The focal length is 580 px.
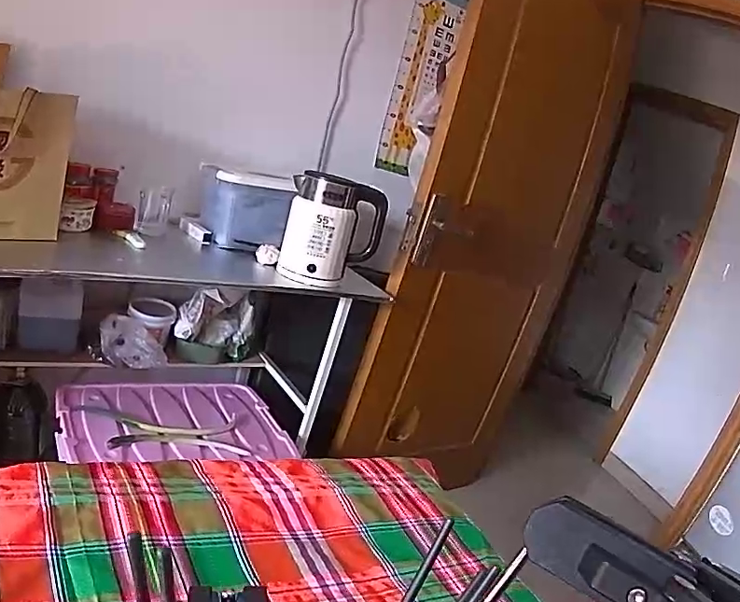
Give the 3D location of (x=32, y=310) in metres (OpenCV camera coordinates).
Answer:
(-0.794, -0.012, 1.207)

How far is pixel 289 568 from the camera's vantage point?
45.2 cm

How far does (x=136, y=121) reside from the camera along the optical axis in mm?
1337

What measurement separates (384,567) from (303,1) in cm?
147.4

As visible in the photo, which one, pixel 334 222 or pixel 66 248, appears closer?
pixel 66 248

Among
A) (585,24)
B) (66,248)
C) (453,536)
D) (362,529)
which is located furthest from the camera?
(585,24)

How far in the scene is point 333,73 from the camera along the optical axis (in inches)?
62.84

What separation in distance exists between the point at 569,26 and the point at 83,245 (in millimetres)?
1414

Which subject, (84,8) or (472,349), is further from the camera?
(472,349)

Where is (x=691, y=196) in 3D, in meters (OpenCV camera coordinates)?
(2.001, -0.764, 3.136)

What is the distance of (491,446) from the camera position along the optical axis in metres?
2.120

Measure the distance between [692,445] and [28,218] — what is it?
2885mm

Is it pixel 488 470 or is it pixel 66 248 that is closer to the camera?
pixel 66 248

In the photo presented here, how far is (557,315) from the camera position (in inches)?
138.07

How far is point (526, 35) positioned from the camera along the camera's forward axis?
136.0cm

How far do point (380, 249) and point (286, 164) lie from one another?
0.358 meters

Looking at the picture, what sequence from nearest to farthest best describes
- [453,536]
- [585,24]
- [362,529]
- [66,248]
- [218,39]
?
[362,529], [453,536], [66,248], [218,39], [585,24]

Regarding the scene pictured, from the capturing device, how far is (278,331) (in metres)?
1.615

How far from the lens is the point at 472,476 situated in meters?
2.144

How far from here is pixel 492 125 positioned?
140.0cm

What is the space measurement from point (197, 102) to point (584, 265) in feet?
9.274

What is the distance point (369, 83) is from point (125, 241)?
35.10 inches

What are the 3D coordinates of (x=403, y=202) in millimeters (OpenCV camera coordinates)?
(117, -322, 1852)
